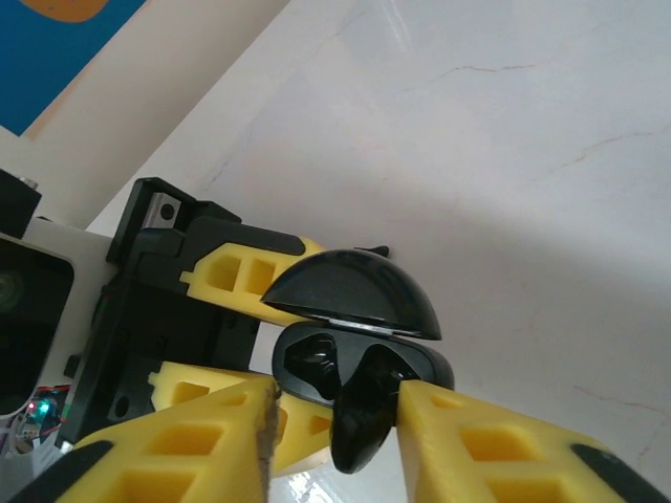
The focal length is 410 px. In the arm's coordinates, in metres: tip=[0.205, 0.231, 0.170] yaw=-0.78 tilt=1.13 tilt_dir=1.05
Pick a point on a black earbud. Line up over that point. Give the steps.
Black earbud: pixel (367, 414)
Spot straight below the gripper: (339, 399)
Offset right in the image ≈ 0.008 m
Offset up in the image ≈ -0.004 m
Image right, in the arm's axes = (cos(yaw), sin(yaw)) = (cos(-0.78), sin(-0.78)) = (0.711, -0.703)
Image up, in the arm's axes = (-sin(yaw), cos(yaw)) = (0.703, 0.711)
Move = offset right × image right + offset up × image up = 0.008 × (0.711, -0.703) + (-0.004) × (0.703, 0.711) = (0.003, -0.008) m
Goal = tip + move = (0.205, 0.231) + (0.003, -0.008) = (0.208, 0.223) m
Distance to move = √(0.003² + (-0.008)²) = 0.009 m
Lined up before moving (within 0.02 m)? 0.009 < 0.02, so yes
